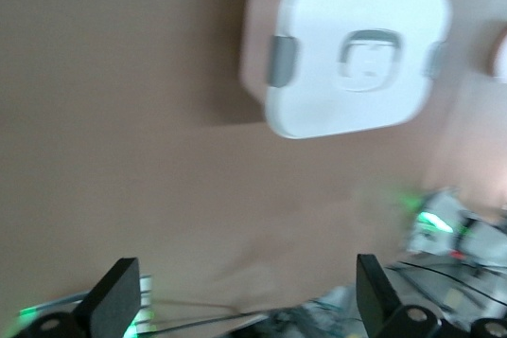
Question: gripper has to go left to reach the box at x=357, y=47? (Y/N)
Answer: N.

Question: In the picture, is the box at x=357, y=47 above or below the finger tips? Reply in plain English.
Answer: In the picture, the box at x=357, y=47 is above the finger tips.

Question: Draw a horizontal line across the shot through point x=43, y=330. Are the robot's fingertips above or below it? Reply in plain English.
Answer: In the shot, the robot's fingertips are above point x=43, y=330.

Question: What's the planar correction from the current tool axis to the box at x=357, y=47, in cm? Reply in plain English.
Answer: The gripper should go 13.0 centimeters right and 13.9 centimeters up.

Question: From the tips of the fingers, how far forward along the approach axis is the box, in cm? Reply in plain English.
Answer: Around 37.9 centimeters to go.

